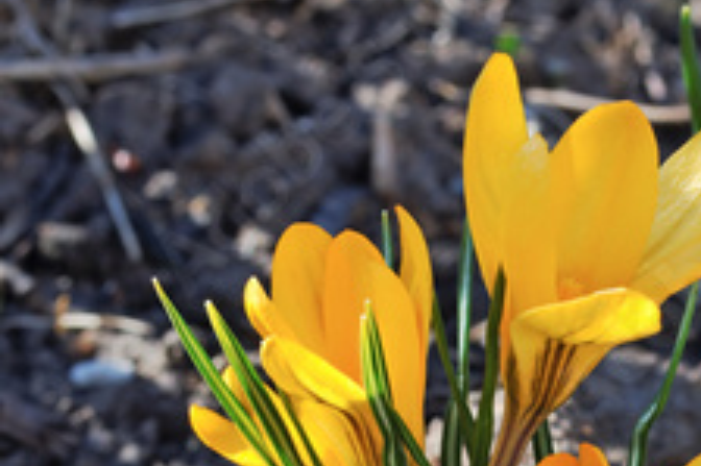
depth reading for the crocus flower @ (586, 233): 10 in
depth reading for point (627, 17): 19 in
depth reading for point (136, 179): 17 in
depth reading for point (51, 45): 18 in
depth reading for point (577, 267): 10 in
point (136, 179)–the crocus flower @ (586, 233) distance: 7 in
